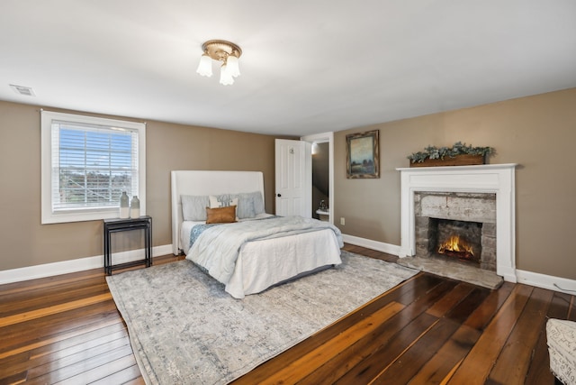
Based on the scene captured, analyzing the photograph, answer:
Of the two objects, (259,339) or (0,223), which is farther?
(0,223)

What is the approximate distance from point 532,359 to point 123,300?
11.4 feet

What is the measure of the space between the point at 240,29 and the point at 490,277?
3752mm

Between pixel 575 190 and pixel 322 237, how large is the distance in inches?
110

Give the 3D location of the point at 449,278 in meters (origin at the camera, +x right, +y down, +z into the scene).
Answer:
(2.02, 1.07, 3.21)

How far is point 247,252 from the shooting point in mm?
2793

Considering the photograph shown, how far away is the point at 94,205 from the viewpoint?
3711mm

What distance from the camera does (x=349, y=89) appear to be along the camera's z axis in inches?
110

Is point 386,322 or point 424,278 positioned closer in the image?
point 386,322

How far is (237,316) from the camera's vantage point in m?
2.35

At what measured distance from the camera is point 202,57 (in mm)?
1825

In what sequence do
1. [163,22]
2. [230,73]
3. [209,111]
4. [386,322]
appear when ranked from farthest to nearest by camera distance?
[209,111]
[386,322]
[230,73]
[163,22]

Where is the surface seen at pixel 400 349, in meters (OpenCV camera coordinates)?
(0.82, 1.15, 1.89)

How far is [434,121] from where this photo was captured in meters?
3.79

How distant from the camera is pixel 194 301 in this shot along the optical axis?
2621 mm

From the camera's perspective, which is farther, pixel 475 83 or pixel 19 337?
pixel 475 83

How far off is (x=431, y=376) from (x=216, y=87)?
3.01 meters

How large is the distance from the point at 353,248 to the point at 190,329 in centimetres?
316

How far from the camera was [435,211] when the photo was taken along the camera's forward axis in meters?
3.81

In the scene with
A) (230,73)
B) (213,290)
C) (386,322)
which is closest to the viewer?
(230,73)

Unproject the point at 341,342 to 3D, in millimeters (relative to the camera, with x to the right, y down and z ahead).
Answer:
(411, 1145, 1971)

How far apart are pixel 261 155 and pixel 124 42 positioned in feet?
11.9

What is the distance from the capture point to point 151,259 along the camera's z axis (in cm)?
384
